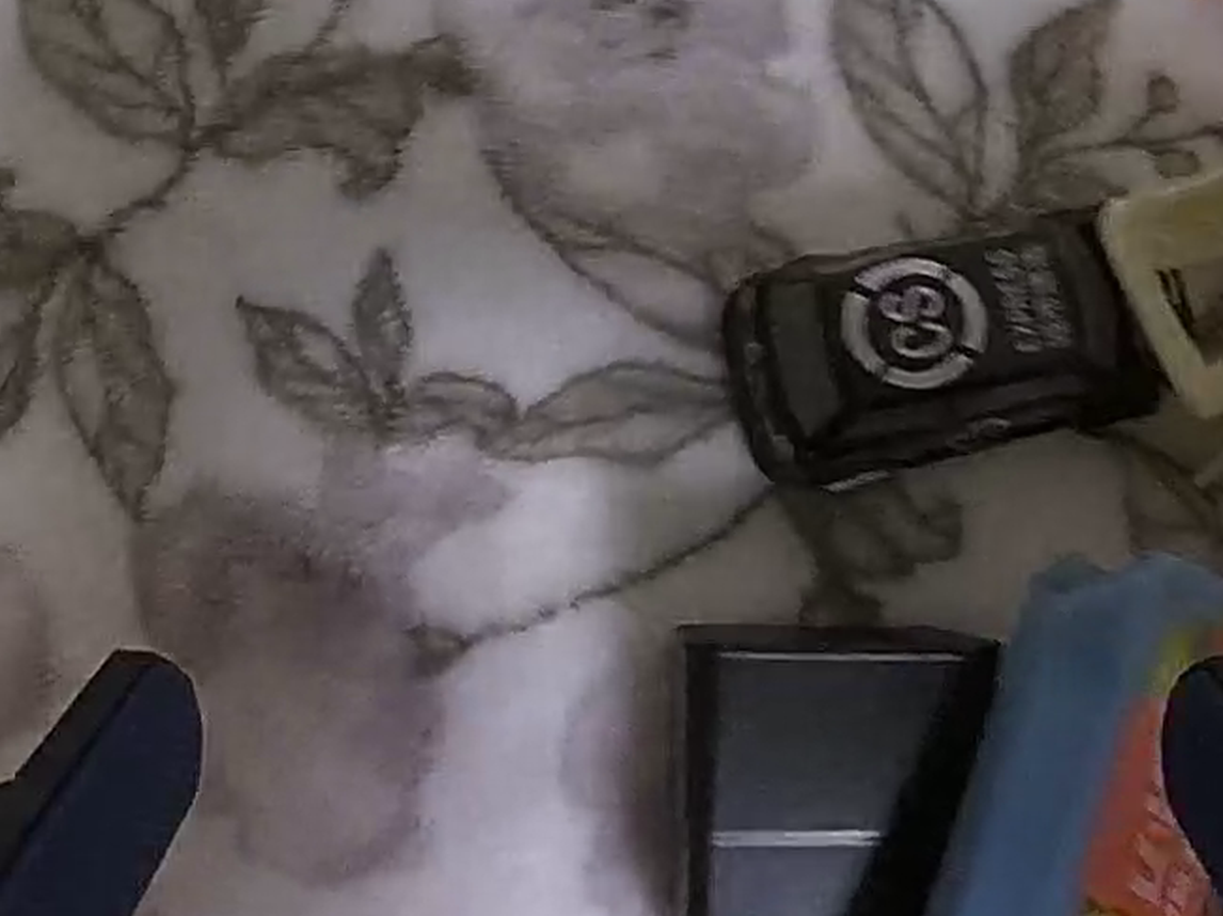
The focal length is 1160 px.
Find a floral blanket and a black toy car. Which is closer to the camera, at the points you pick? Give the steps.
Floral blanket: at (76, 14), depth ≈ 18.4 cm
Black toy car: at (902, 354), depth ≈ 14.8 cm
Comparison: 14.8 < 18.4
Closer to the camera: black toy car
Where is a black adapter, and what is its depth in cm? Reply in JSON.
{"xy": [828, 753], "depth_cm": 13.2}
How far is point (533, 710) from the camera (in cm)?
16.0
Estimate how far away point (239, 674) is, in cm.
15.9
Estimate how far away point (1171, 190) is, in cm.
15.2
